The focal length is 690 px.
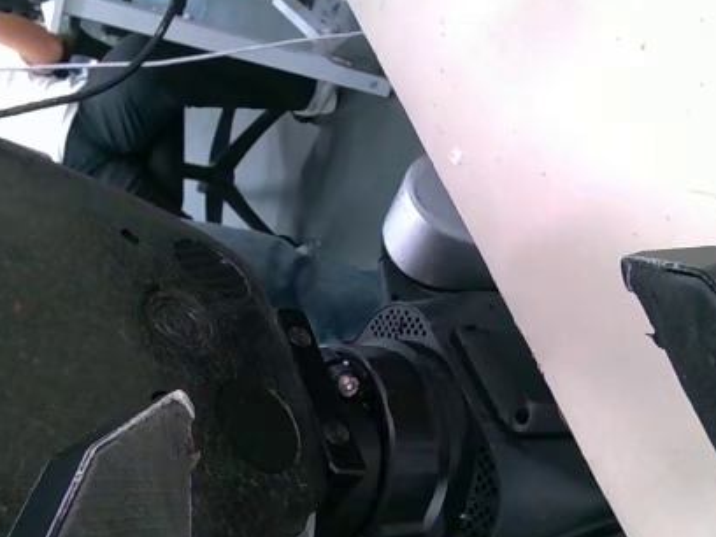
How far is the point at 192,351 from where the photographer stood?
0.212 metres

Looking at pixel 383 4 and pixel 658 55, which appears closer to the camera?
pixel 658 55

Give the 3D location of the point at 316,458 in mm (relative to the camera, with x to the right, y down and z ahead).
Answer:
(-14, 65, 233)

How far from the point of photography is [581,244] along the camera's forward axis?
0.572 ft

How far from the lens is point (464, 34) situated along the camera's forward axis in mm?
234

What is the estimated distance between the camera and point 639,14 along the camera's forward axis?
18.2cm

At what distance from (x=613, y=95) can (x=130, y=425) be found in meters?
0.147

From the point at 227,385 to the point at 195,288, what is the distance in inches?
1.43

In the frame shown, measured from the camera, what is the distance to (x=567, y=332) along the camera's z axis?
6.91 inches

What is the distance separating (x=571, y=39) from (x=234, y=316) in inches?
5.34

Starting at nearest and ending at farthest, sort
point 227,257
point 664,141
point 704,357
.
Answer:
point 704,357, point 664,141, point 227,257

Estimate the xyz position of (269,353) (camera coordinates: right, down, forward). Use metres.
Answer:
(-0.030, 0.030, 0.239)

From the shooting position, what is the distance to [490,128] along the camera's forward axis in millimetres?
211

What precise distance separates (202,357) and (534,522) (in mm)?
147

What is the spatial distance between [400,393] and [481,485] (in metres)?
0.049

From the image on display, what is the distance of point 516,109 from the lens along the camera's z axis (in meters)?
0.205

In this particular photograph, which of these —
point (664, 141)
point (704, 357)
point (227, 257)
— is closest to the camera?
point (704, 357)

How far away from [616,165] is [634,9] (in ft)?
0.145

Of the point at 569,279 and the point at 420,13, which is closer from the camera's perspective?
the point at 569,279

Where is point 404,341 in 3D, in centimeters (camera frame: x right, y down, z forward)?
(2.1, 3.2, 30.6)

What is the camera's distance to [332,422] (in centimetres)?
25.3

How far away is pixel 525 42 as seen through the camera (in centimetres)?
21.1
